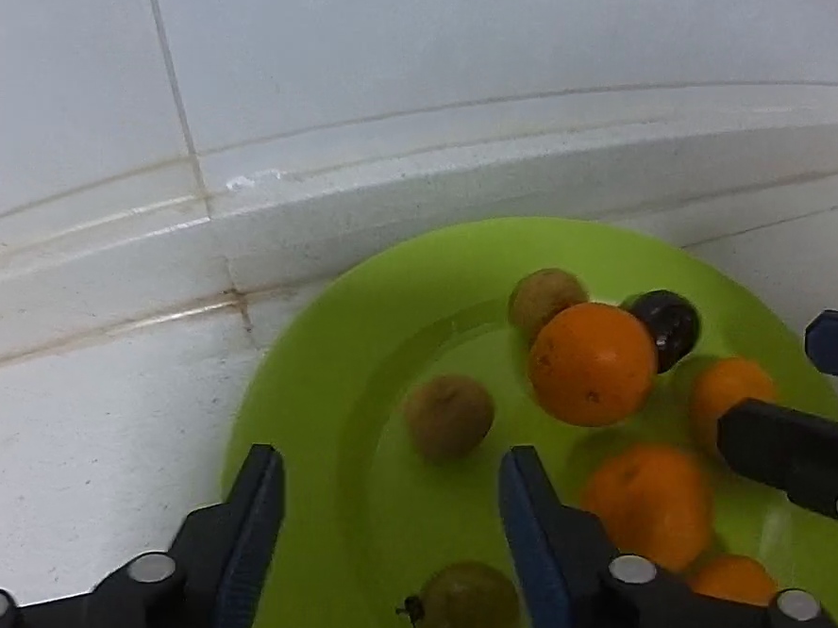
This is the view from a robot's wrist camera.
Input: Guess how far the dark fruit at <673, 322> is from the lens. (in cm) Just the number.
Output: 18.3
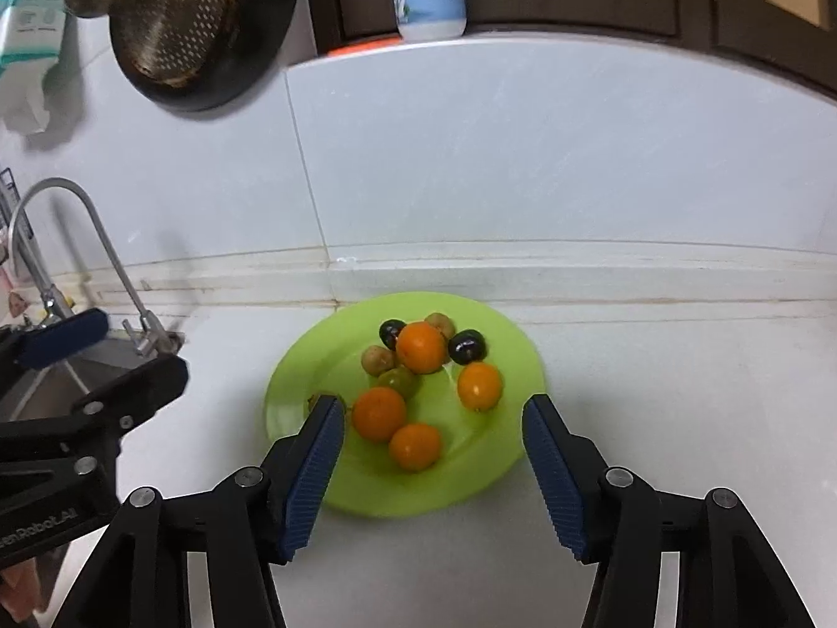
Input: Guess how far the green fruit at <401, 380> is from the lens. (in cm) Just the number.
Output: 28.4
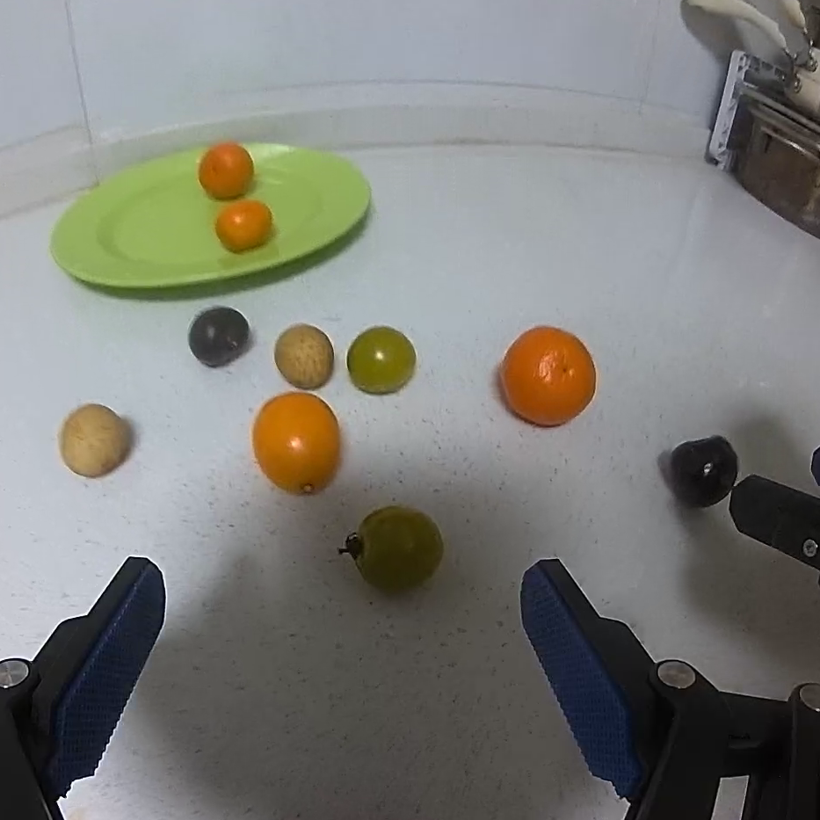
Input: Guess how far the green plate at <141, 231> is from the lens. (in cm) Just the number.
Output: 33.2
